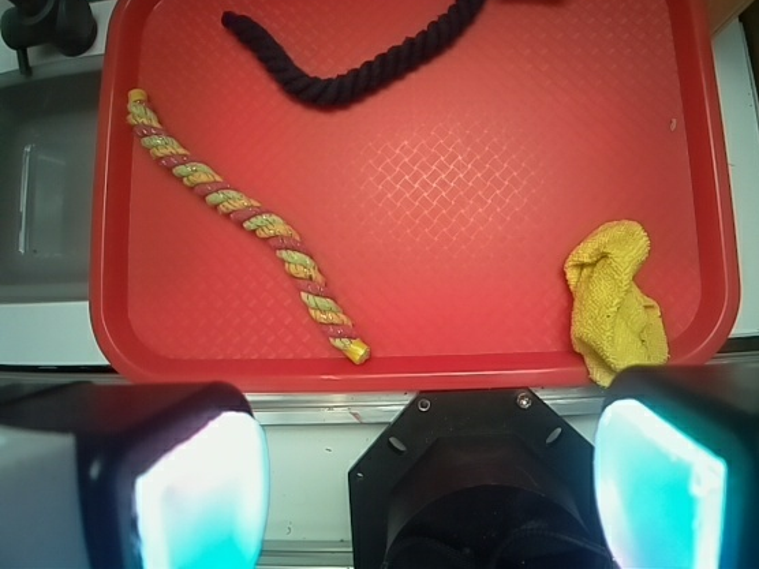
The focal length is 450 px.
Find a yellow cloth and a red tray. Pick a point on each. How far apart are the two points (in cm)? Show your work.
Yellow cloth: pixel (617, 304), depth ≈ 27.8 cm
Red tray: pixel (410, 214), depth ≈ 31.2 cm
Gap across the image ≈ 14.2 cm
Depth gap = 31.2 - 27.8 = 3.4 cm
Total distance = sqrt(gap across the image^2 + depth gap^2) = sqrt(14.2^2 + 3.4^2) = 14.6 cm
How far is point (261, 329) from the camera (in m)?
0.309
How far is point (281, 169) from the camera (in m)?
0.317
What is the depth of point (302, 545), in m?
0.300
